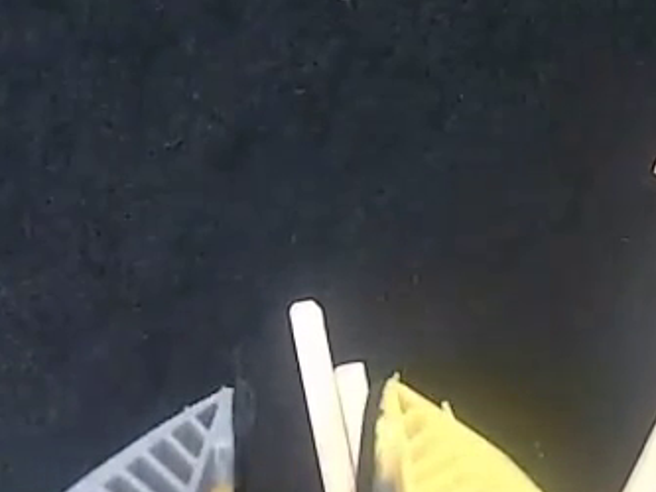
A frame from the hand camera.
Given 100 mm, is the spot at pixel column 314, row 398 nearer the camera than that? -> No.
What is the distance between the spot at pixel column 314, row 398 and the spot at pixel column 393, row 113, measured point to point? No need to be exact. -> ~54 mm.
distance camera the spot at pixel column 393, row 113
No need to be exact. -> ~164 mm.
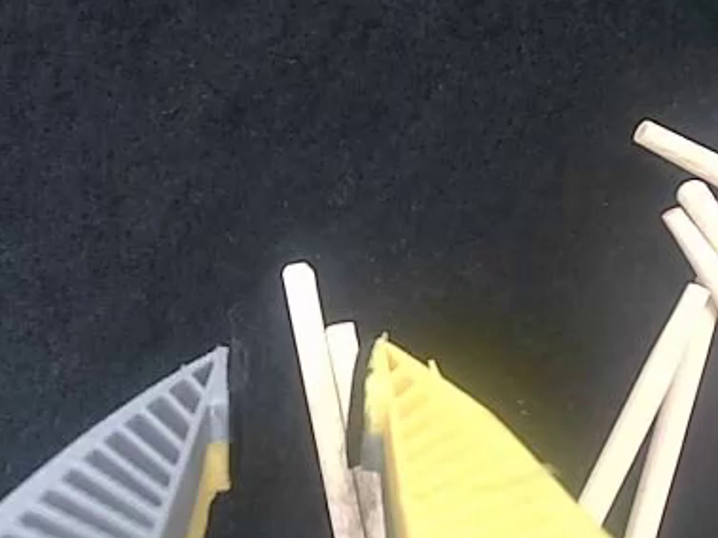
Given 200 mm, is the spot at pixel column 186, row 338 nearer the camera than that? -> Yes.
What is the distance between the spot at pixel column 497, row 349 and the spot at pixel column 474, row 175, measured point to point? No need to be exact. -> ~34 mm.
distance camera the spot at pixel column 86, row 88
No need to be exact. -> ~153 mm.
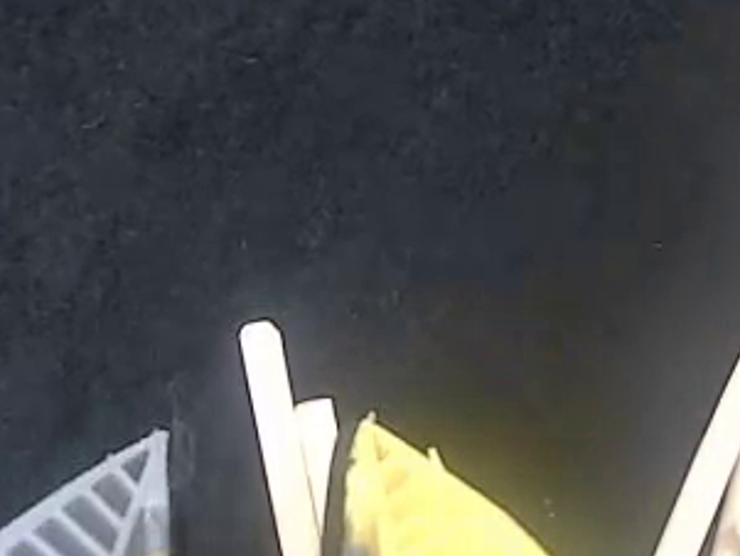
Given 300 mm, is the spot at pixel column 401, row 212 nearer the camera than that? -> Yes.
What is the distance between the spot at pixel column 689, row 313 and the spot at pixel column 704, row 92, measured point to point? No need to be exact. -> ~33 mm.
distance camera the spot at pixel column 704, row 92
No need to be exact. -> ~174 mm.
